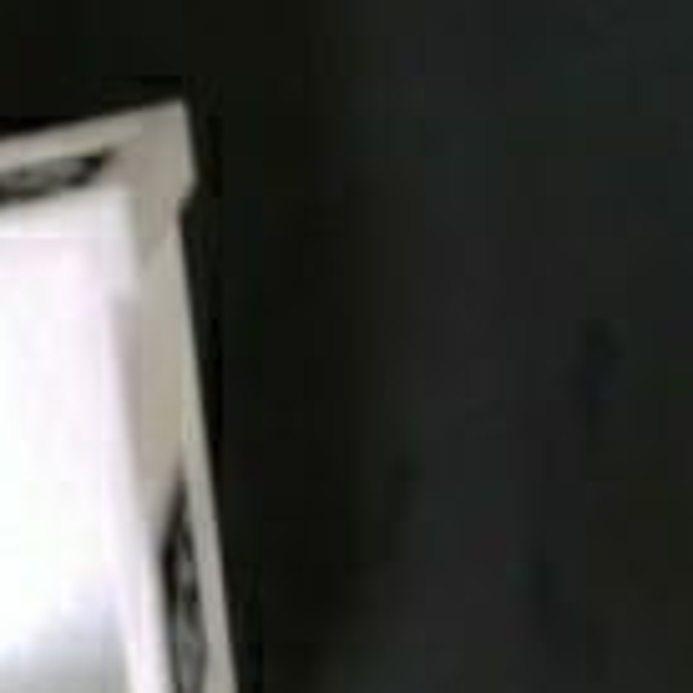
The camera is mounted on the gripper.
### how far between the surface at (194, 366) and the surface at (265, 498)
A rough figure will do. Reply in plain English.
Measured in 3D, the distance from the surface at (194, 366) to the surface at (265, 498) is 0.02 m.

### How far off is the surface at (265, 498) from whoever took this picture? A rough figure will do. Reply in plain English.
Relative to the camera, the surface at (265, 498) sits at a depth of 0.15 m.

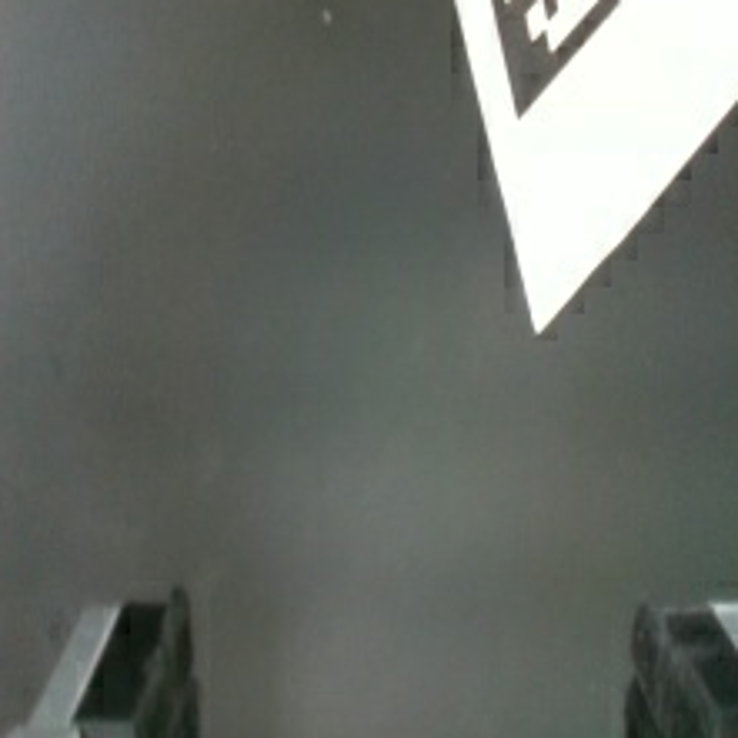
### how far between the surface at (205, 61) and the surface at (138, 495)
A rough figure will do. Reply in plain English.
Measured in 3D, the distance from the surface at (205, 61) to the surface at (138, 495) is 0.09 m.

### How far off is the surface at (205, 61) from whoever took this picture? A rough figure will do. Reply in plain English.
Relative to the camera, the surface at (205, 61) sits at a depth of 0.17 m.

